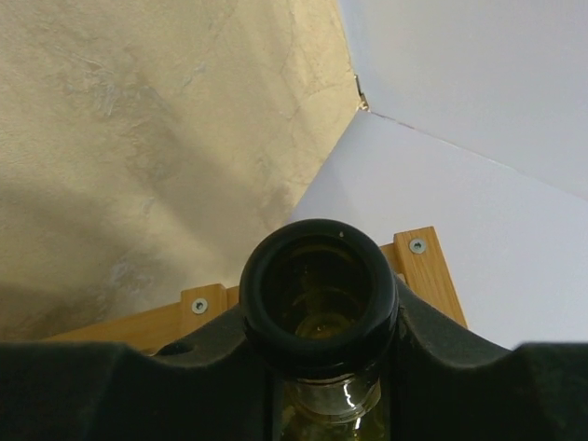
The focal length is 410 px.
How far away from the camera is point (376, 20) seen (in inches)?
12.92

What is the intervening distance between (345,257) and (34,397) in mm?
68

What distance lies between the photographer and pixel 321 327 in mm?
112

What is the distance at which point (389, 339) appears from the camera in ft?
0.27

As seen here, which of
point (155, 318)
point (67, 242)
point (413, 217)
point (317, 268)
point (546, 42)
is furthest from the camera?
point (413, 217)

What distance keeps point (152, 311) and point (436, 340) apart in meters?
0.16

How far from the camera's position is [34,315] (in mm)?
224

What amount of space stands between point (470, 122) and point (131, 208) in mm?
306

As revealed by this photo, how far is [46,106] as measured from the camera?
18.3cm

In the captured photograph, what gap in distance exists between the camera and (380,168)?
0.45 meters

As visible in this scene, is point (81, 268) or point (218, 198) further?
point (218, 198)

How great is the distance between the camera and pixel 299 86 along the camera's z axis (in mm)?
326

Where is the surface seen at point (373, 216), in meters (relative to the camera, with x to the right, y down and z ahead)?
(0.086, -0.004, 0.433)

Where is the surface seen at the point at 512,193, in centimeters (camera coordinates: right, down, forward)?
(22.6, -2.8, 39.6)

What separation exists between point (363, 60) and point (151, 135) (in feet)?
0.77

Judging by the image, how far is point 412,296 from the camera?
0.10m

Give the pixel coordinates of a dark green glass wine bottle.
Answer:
(321, 310)

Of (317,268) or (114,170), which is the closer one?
(317,268)
